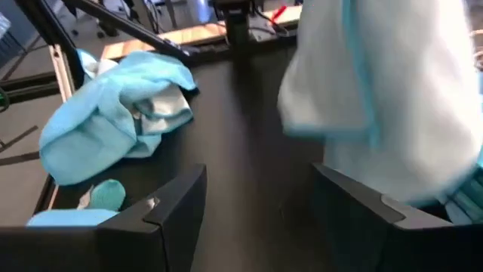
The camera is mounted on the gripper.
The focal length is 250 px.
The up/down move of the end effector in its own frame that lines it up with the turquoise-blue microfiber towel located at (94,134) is 3.1 inches down.
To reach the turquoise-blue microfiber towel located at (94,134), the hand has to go left.
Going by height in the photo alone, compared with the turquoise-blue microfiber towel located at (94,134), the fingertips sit lower.
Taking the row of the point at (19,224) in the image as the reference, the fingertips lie above it.
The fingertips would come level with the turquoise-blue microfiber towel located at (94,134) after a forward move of 10.5 inches.
